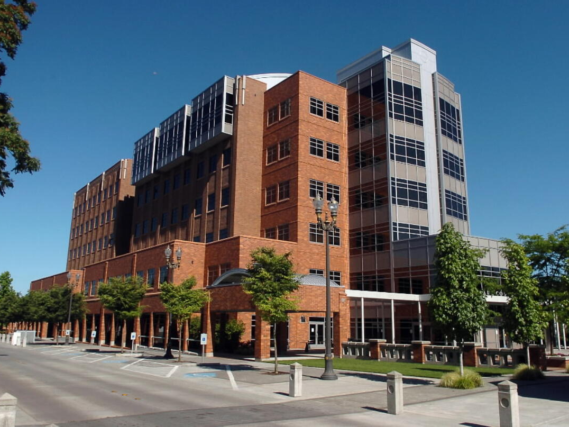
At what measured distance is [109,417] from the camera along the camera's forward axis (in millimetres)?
12191

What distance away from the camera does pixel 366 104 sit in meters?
46.9

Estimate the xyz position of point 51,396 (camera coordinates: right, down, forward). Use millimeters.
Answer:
(-7629, 5959, 15813)

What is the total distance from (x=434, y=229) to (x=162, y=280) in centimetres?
2530

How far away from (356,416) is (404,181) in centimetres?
3357

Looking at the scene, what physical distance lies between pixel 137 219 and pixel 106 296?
27715 mm

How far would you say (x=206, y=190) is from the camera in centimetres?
4952

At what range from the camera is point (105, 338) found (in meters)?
52.9

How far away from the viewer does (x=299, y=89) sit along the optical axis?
4359cm

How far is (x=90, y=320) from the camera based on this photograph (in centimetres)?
5923

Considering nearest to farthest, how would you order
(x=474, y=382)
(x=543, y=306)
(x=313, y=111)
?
(x=474, y=382), (x=543, y=306), (x=313, y=111)

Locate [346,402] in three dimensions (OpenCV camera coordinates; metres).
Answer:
(1.90, 5.83, 14.96)

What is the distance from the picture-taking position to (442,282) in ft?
65.0

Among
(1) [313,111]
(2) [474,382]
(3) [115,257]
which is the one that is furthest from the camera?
(3) [115,257]

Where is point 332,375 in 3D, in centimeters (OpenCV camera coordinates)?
(200, 674, 2019)

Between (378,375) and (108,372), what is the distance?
42.9 ft

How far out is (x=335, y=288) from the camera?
33848 millimetres

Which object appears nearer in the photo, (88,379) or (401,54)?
(88,379)

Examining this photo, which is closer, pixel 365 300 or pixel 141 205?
pixel 365 300

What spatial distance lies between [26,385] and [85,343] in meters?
39.9

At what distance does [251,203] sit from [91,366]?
2184cm

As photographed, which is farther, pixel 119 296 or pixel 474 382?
pixel 119 296

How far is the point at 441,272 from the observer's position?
19.8m
